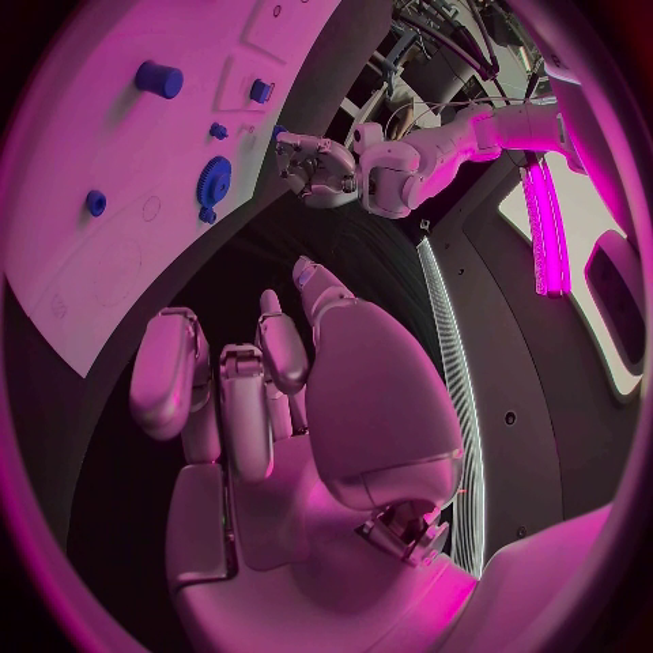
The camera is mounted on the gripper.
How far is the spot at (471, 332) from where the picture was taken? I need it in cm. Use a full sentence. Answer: The range from the camera to the spot at (471, 332) is 137 centimetres.
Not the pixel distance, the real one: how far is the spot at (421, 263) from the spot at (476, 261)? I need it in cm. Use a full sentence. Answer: The direct distance between the spot at (421, 263) and the spot at (476, 261) works out to 95 centimetres.
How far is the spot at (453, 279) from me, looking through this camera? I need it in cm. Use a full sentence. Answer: Judging by eye, the spot at (453, 279) is 182 centimetres from the camera.
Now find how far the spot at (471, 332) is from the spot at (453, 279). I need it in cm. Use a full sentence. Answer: Measured point to point, the spot at (453, 279) and the spot at (471, 332) are 69 centimetres apart.
